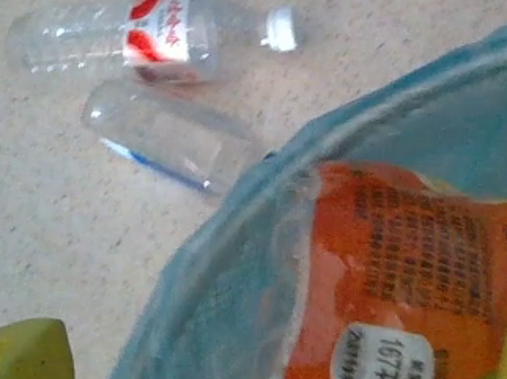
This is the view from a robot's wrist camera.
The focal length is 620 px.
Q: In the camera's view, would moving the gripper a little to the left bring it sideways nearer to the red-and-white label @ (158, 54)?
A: Yes
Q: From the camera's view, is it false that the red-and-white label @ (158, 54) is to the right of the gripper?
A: Yes
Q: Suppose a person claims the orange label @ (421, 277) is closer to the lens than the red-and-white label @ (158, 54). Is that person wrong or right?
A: Right
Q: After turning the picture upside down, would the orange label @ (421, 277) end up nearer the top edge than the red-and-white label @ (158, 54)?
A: Yes
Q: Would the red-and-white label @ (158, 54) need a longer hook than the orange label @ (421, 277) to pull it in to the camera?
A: Yes
